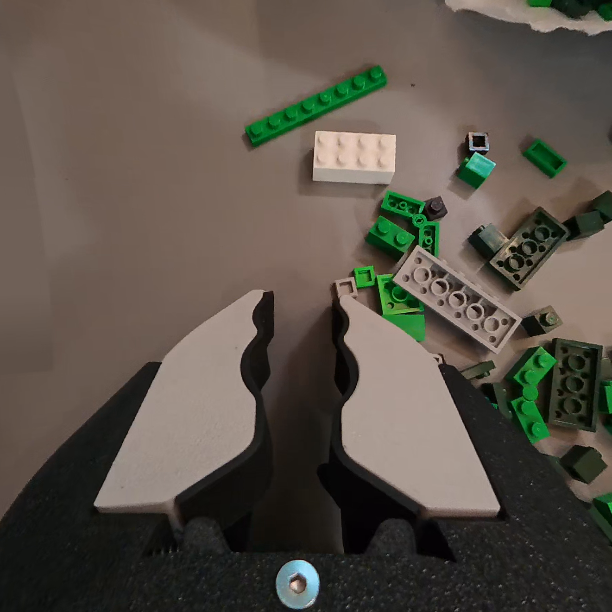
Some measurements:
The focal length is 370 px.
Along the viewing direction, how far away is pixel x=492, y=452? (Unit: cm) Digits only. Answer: 7.1
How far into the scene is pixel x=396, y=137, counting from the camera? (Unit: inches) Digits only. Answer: 6.4
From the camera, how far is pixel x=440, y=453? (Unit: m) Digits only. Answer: 0.070
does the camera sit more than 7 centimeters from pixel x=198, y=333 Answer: Yes
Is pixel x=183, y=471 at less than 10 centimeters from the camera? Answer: Yes
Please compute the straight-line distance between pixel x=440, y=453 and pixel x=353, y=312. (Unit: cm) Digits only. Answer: 5.1
